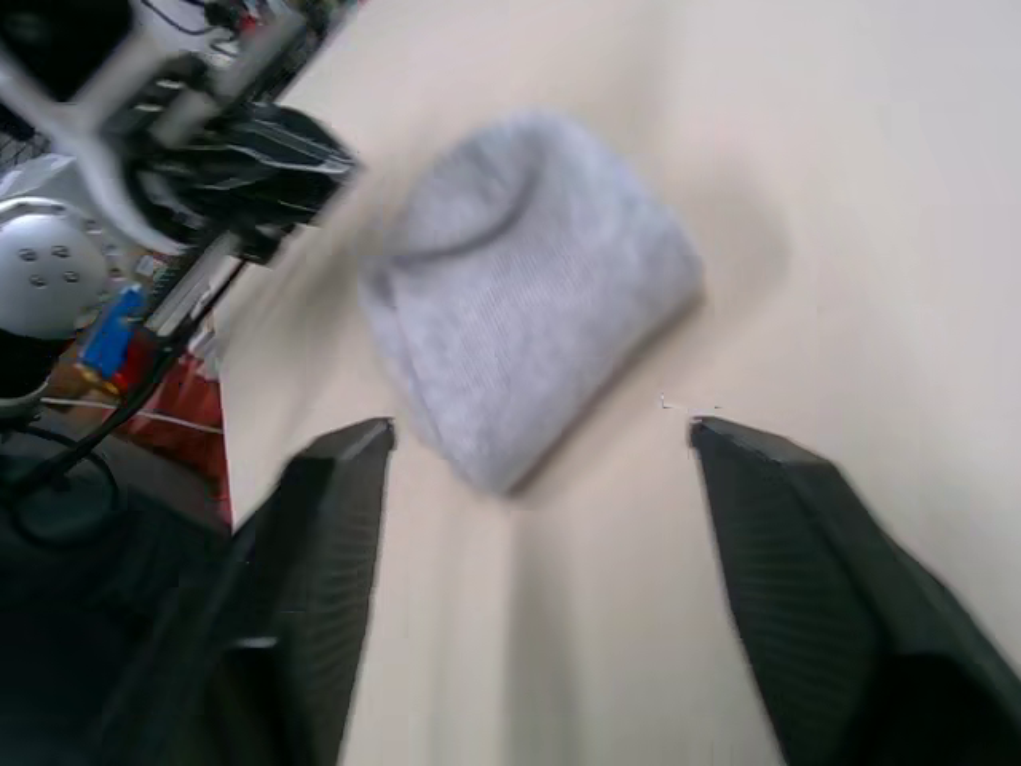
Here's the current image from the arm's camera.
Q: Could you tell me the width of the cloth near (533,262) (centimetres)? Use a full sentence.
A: A grasp on the cloth near (533,262) requires a jaw opening of about 8 centimetres.
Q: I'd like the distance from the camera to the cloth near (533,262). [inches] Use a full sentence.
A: The cloth near (533,262) appears at a camera distance of 7 inches.
